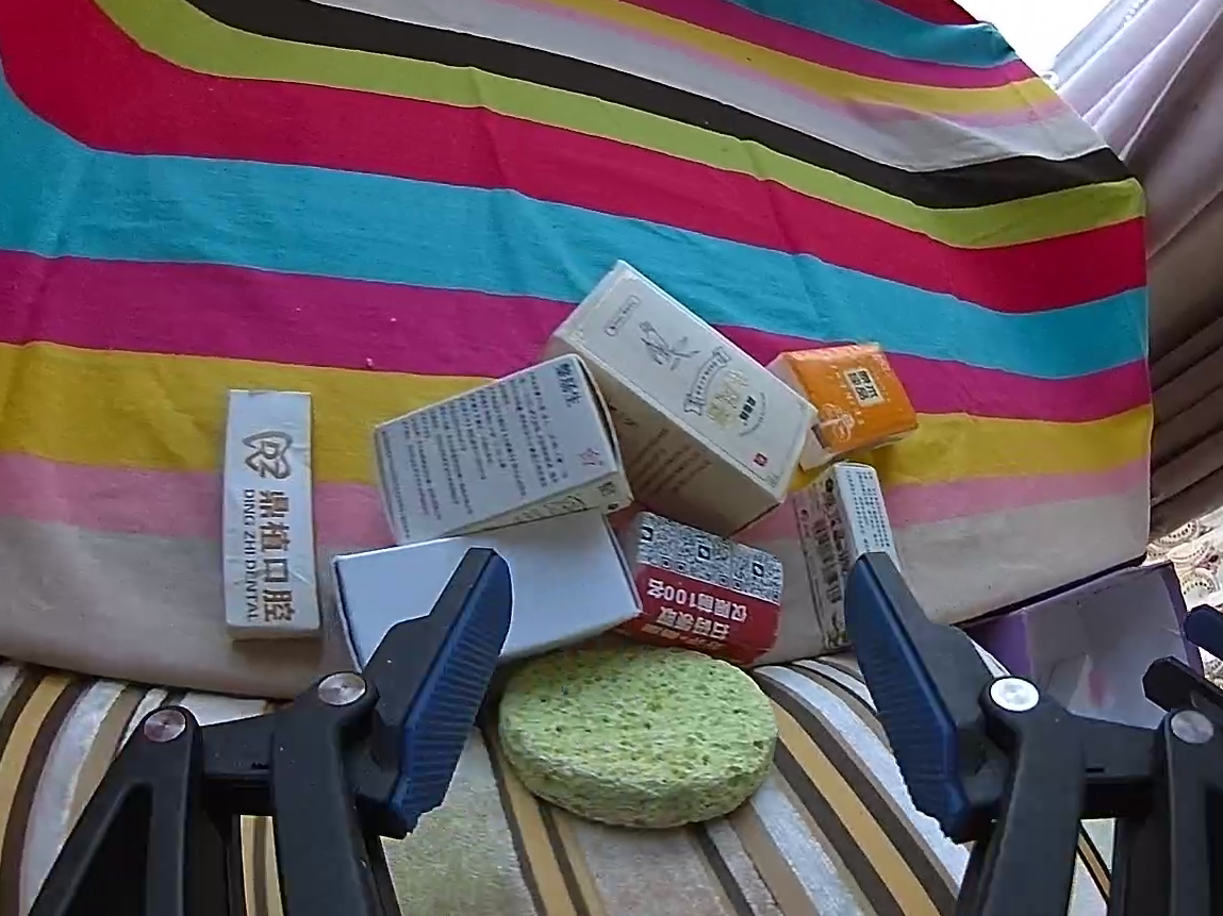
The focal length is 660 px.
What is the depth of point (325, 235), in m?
0.24
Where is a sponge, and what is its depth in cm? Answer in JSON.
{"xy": [623, 735], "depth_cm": 15.7}
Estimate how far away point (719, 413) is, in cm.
22.6
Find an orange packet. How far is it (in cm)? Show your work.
Location: (859, 399)
Edge pixels: (827, 346), (861, 448)
Size in pixels = sqrt((861 - 827)**2 + (448 - 346)**2) = 108 px
Physical size ~ 5.2 cm
Distance = focal length * physical size / size in pixels = 660 * 5.2 / 108 = 31.8 cm
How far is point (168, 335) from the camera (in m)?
0.19
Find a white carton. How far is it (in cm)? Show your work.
Location: (712, 433)
Edge pixels: (562, 325), (784, 497)
Size in pixels = sqrt((784 - 562)**2 + (497 - 325)**2) = 281 px
Physical size ~ 9.5 cm
Distance = focal length * physical size / size in pixels = 660 * 9.5 / 281 = 22.3 cm
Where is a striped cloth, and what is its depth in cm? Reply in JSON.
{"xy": [321, 63], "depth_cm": 28.8}
